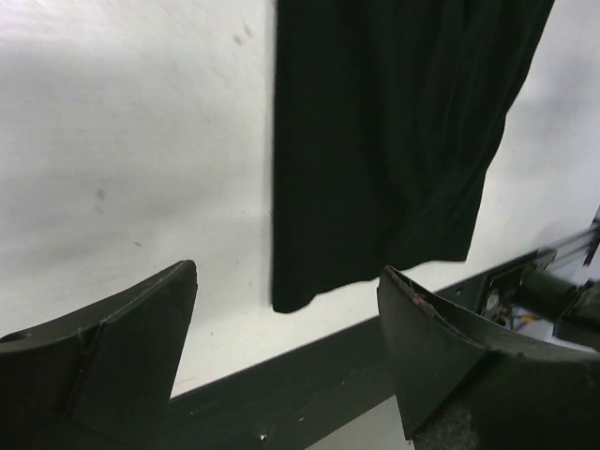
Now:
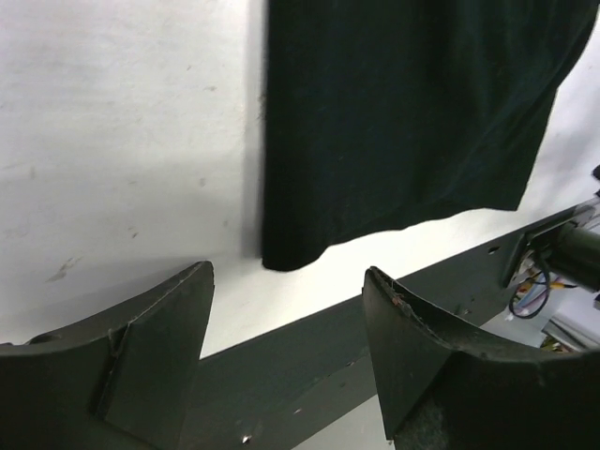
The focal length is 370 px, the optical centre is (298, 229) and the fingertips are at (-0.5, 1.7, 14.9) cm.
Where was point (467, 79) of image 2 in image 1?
[401, 185]
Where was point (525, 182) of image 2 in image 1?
[469, 240]
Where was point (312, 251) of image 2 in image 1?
[305, 298]
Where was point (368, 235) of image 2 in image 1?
[345, 285]
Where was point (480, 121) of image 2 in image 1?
[414, 210]
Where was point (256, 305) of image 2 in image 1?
[269, 336]
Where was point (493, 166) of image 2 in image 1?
[440, 231]
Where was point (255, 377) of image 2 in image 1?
[268, 389]
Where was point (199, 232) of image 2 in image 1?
[235, 290]
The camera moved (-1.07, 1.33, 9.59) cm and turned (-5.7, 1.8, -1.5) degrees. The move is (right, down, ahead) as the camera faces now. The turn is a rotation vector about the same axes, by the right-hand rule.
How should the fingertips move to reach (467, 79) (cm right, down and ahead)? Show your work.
In image 1: (401, 185)
Lens distortion: small
Corrected for the turn = (401, 185) rotated by (5.7, -1.8, 1.5) degrees = (392, 150)
Parallax in x = 392 − 467 = -75 px
Pixels from centre = 392 − 298 = 94 px
Depth = (focal length × move right − pixels from centre × move ahead) / parallax = (370 × (-1.07) − 94 × 9.59) / (-75) = (-395.9 − 901.46) / (-75) = -1297.36 / (-75) = 17.3 cm
Right of the camera = (x − centre x) × depth / focal length = (467 − 298) × 17.3 / 370 = 7.9 cm
Down from the camera = (y − centre y) × depth / focal length = (79 − 229) × 17.3 / 370 = -7.0 cm
From the fingertips = (right, down, depth) − fingertips = (7.9, -7.0, 17.3) − (-0.5, 1.7, 14.9) = (8.4, -8.7, 2.4) cm
Would the fingertips close on that exact spot? no
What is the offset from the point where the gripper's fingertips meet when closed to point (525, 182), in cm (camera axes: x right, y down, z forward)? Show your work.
In image 1: (469, 240)
Lens distortion: small
Corrected for the turn = (469, 240) rotated by (5.7, -1.8, 1.5) degrees = (455, 208)
Parallax in x = 455 − 525 = -70 px
Pixels from centre = 455 − 298 = 157 px
Depth = (focal length × move right − pixels from centre × move ahead) / parallax = (370 × (-1.07) − 157 × 9.59) / (-70) = (-395.9 − 1505.63) / (-70) = -1901.53 / (-70) = 27.2 cm
Right of the camera ≈ 16.9 cm
Down from the camera ≈ -3.5 cm
From the fingertips = (right, down, depth) − fingertips = (16.9, -3.5, 27.2) − (-0.5, 1.7, 14.9) = (17.4, -5.2, 12.3) cm
Would the fingertips close on that exact spot? no
